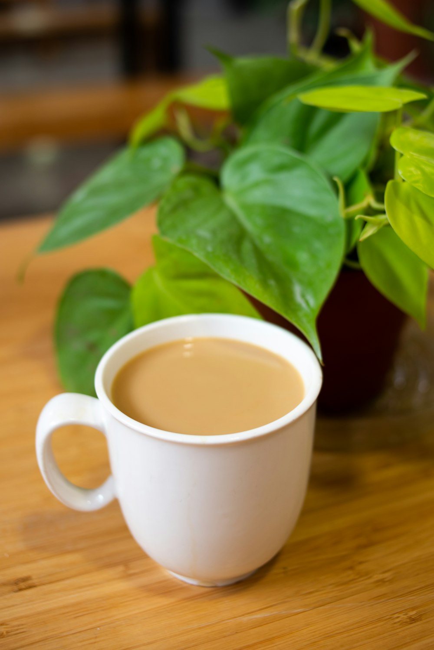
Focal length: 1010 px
camera range to the mug handle	41 centimetres
the white ceramic mug at (195, 474) grasp width	11 centimetres
true length of the brown liquid in mug at (206, 387)	8 centimetres
3D dist the mug handle at (45, 453) to the brown liquid in mug at (206, 387)	7 centimetres
the mug rim major axis length	9 centimetres
the mug handle - width	3 centimetres
